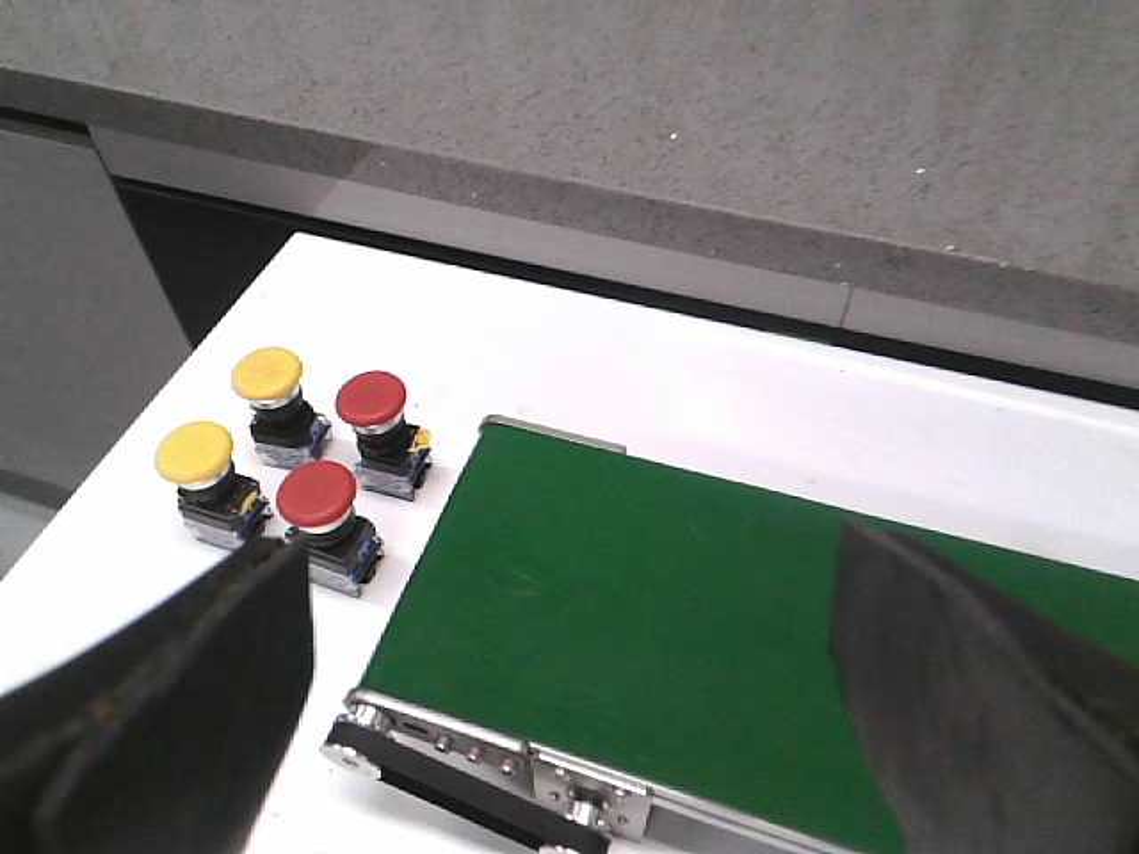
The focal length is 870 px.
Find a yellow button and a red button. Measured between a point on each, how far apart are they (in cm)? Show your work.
Yellow button: pixel (196, 452), depth ≈ 44.3 cm
Red button: pixel (317, 490), depth ≈ 42.8 cm
Gap in the image plane ≈ 6.7 cm
Depth gap = 44.3 - 42.8 = 1.5 cm
Distance = √(gap in the image plane² + depth gap²) = √(6.7² + 1.5²) = 6.9 cm
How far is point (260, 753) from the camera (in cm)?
9.2
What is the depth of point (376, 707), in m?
0.361
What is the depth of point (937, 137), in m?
0.587
